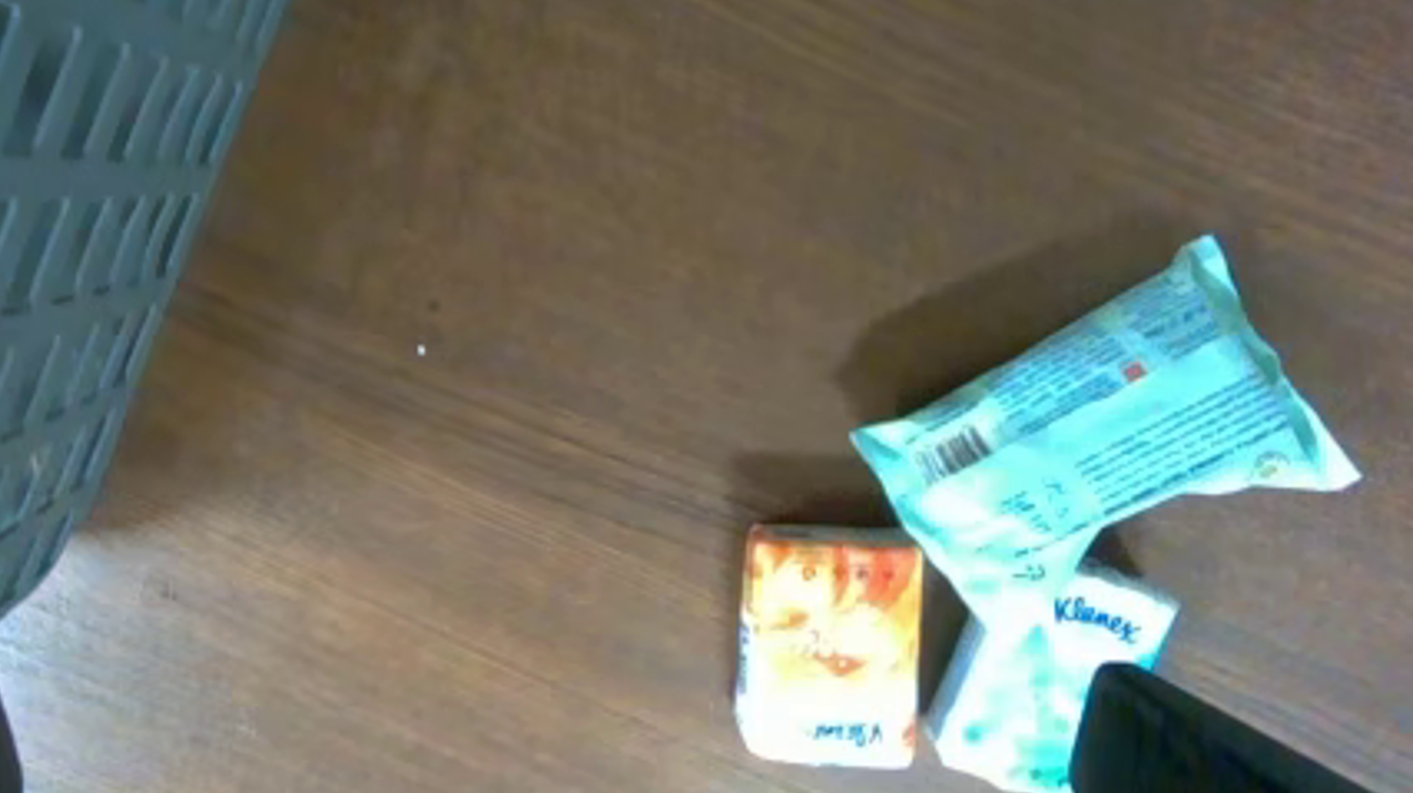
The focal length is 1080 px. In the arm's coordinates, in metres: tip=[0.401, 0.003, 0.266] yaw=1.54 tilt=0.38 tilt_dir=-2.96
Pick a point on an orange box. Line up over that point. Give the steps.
Orange box: pixel (827, 681)
Spot straight below the gripper: (622, 384)
Offset right in the picture ≈ 0.068 m
Offset up in the picture ≈ -0.093 m
Picture right, in the arm's axes = (cos(yaw), sin(yaw)) = (cos(1.54), sin(1.54)) = (0.031, 1.000)
Picture up, in the arm's axes = (-sin(yaw), cos(yaw)) = (-1.000, 0.031)
Move = offset right × picture right + offset up × picture up = 0.068 × (0.031, 1.000) + (-0.093) × (-1.000, 0.031) = (0.095, 0.065) m
New position = tip + move = (0.401, 0.003) + (0.095, 0.065) = (0.496, 0.068) m
Distance to move = √(0.095² + 0.065²) = 0.115 m
Already lined up (within 0.02 m)? 0.115 ≥ 0.02, so no
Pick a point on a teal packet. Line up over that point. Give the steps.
Teal packet: pixel (1142, 413)
Spot straight below the gripper: (622, 384)
Offset right in the picture ≈ 0.156 m
Offset up in the picture ≈ -0.002 m
Picture right, in the arm's axes = (cos(yaw), sin(yaw)) = (cos(1.54), sin(1.54)) = (0.031, 1.000)
Picture up, in the arm's axes = (-sin(yaw), cos(yaw)) = (-1.000, 0.031)
Move = offset right × picture right + offset up × picture up = 0.156 × (0.031, 1.000) + (-0.002) × (-1.000, 0.031) = (0.007, 0.156) m
New position = tip + move = (0.401, 0.003) + (0.007, 0.156) = (0.408, 0.159) m
Distance to move = √(0.007² + 0.156²) = 0.156 m
Already lined up (within 0.02 m)? 0.156 ≥ 0.02, so no
